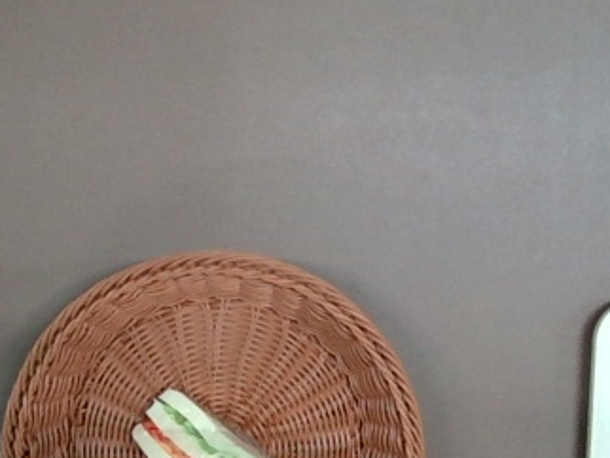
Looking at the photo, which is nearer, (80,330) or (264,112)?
(80,330)

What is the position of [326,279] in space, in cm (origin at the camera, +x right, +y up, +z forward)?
(1.5, -3.8, 55.6)

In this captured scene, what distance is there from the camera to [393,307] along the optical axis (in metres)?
0.56

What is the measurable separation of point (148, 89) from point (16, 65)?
0.10m

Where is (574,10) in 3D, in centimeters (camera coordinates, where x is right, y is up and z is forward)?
(19.8, 16.1, 57.0)

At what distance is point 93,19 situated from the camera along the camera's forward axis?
53.3 cm

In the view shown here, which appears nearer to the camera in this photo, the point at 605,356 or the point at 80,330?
the point at 80,330

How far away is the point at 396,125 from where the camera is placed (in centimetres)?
55.8

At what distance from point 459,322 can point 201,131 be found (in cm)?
24.2

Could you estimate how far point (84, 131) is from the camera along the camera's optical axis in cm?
53.4

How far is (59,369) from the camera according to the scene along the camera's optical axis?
500 mm

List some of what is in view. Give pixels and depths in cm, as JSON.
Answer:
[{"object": "basket", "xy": [88, 371], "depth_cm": 52.5}]

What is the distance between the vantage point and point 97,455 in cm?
52.7

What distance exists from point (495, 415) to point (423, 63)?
0.27 metres

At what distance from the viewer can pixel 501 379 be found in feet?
1.88

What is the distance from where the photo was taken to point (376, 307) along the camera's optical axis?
560 millimetres

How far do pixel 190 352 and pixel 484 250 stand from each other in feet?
0.77

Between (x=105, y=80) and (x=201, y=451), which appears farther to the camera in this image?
(x=105, y=80)
